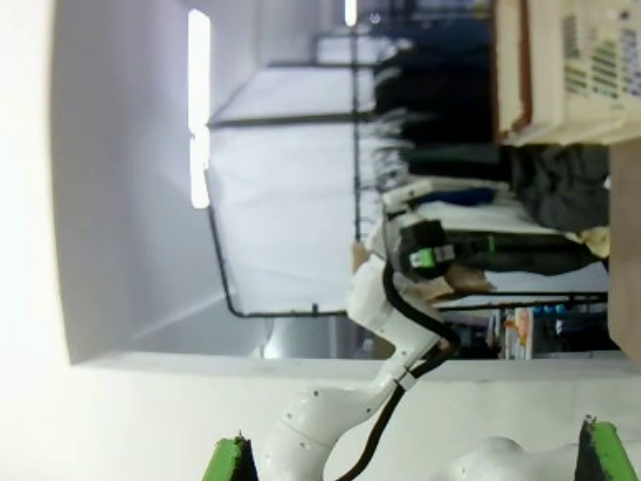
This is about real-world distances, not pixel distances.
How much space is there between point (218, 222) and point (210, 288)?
1.456ft

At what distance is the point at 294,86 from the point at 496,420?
1.46 meters

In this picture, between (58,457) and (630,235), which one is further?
(58,457)

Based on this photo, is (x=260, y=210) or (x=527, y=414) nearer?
(x=527, y=414)

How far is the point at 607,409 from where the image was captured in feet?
5.99

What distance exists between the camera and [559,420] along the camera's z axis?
72.87 inches

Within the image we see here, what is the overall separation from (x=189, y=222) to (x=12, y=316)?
1032 mm

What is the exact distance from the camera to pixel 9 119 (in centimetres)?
181.4

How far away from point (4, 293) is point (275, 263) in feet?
3.61

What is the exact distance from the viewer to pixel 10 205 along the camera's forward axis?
1.83m

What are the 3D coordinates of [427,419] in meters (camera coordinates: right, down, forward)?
(0.347, 0.595, 1.908)

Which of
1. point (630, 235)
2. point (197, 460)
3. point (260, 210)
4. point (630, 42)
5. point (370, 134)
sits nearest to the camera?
point (630, 42)

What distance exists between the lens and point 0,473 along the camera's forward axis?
1904 millimetres

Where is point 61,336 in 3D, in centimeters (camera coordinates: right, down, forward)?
(-85.1, 30.4, 182.5)

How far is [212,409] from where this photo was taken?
178.8 cm

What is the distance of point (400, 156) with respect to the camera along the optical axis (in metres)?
2.01

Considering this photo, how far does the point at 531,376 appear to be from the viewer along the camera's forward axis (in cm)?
192.8

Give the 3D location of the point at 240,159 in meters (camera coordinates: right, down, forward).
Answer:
(-0.317, -0.316, 2.320)

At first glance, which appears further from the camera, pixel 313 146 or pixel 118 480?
pixel 313 146

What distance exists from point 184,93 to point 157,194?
54.8cm

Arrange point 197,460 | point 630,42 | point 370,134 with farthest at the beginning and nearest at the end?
point 370,134, point 197,460, point 630,42

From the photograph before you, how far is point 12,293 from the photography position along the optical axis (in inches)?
72.45

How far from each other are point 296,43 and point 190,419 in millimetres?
2097
